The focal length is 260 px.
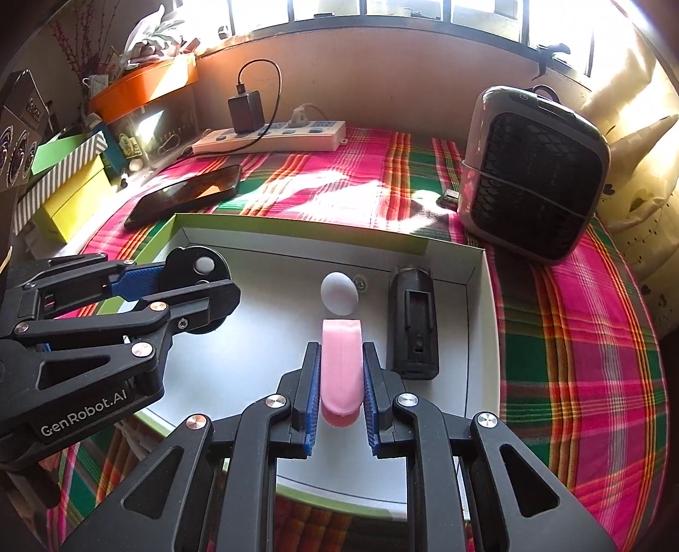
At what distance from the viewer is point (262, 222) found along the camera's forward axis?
0.17m

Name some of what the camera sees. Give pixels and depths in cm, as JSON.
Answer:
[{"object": "tray", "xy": [480, 305], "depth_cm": 13.5}, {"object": "ball", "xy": [338, 292], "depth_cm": 14.8}]

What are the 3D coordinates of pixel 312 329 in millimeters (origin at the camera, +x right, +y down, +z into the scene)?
(-15, 26, 154)

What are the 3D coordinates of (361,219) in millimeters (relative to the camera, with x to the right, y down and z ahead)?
(21, -56, 219)

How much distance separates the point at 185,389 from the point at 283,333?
0.07 meters

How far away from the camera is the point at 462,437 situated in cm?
6.2

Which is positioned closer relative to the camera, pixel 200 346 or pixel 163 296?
pixel 163 296

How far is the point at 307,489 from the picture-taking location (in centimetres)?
9.5

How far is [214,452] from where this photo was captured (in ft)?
0.20

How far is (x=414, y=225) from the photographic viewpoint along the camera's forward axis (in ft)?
0.70

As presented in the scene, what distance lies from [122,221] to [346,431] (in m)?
0.37

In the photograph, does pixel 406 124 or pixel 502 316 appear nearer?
pixel 502 316

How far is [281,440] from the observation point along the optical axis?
0.214 feet

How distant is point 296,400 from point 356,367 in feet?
0.10

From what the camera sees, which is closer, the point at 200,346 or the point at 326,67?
the point at 200,346

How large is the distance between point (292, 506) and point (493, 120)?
255mm

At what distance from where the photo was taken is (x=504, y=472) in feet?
0.14

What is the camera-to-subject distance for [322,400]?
93 millimetres
